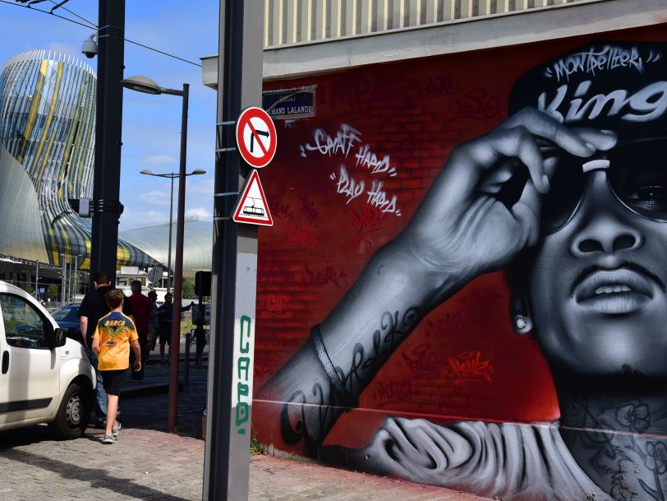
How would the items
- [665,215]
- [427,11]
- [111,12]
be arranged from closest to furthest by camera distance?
[665,215]
[427,11]
[111,12]

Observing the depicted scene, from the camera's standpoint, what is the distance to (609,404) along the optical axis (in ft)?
22.8

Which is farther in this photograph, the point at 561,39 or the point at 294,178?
the point at 294,178

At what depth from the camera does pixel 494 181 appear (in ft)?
25.5

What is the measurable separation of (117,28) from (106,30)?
15 centimetres

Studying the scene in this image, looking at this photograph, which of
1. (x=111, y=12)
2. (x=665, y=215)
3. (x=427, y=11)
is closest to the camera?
(x=665, y=215)

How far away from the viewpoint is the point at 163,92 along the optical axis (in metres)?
12.4

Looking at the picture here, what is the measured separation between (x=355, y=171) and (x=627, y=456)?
12.1 ft

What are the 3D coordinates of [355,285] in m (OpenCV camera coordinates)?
(0.21, 0.35, 8.58)

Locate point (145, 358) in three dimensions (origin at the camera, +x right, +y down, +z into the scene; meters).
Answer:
(-3.97, 2.28, 18.70)

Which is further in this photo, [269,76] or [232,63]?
[269,76]

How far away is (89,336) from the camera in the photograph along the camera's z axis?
11.2 metres

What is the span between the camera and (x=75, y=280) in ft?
204

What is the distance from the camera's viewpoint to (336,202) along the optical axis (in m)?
8.79

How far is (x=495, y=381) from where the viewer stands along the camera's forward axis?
759 centimetres

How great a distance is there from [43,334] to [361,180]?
162 inches

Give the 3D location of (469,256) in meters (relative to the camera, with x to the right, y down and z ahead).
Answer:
(1.23, 0.05, 7.88)

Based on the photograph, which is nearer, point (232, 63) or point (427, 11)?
point (232, 63)

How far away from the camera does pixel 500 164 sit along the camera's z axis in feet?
25.4

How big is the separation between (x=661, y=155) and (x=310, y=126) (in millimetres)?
3627

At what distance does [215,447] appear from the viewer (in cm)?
669

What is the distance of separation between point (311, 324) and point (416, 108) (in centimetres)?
240

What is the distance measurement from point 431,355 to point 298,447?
182 centimetres
